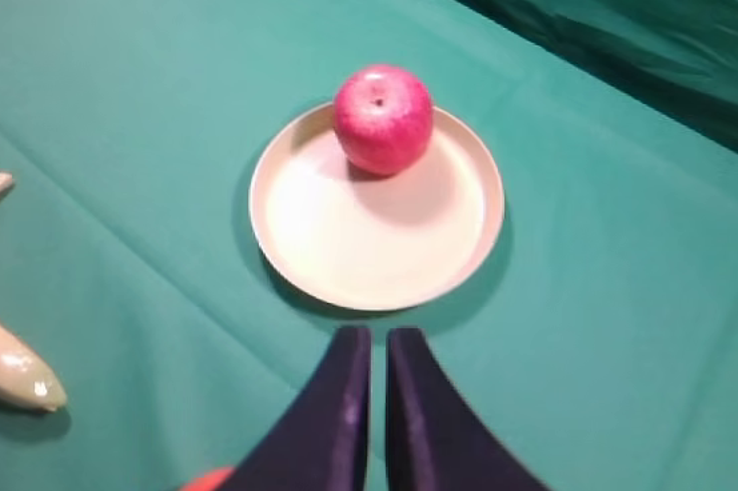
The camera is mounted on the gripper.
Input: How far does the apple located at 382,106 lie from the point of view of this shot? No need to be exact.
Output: 46 cm.
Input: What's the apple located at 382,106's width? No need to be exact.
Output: 7 cm.
